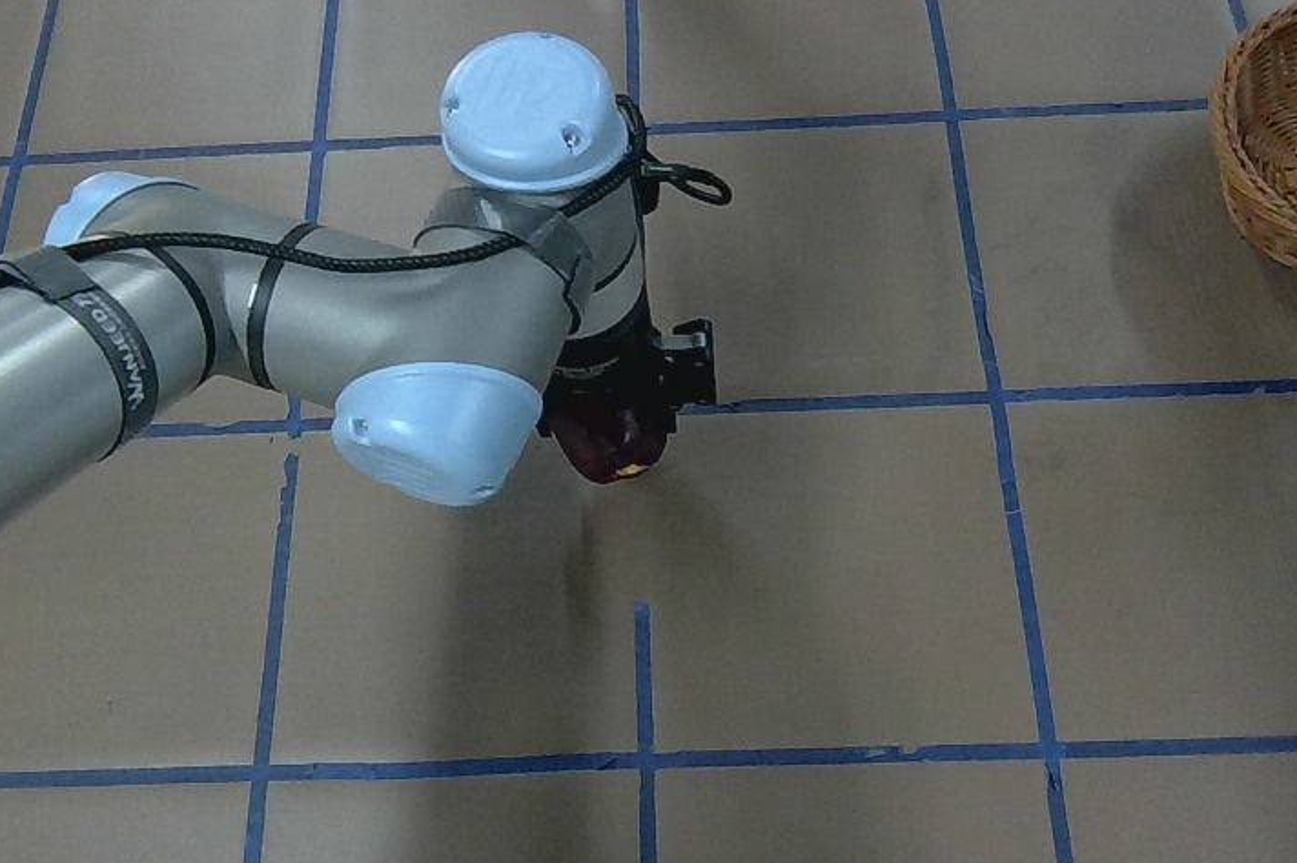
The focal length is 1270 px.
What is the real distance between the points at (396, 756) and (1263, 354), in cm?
64.1
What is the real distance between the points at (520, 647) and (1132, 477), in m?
0.419
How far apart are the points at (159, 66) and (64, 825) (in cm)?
59.7
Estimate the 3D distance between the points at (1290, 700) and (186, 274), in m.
0.683
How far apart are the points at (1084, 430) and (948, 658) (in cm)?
19.1
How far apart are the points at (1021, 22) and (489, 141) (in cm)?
64.4
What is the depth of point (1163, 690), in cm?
78.6
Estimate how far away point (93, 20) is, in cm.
105.8
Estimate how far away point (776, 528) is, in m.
0.841
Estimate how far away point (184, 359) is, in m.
0.502
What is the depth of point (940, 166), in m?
0.951
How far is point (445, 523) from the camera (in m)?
0.860
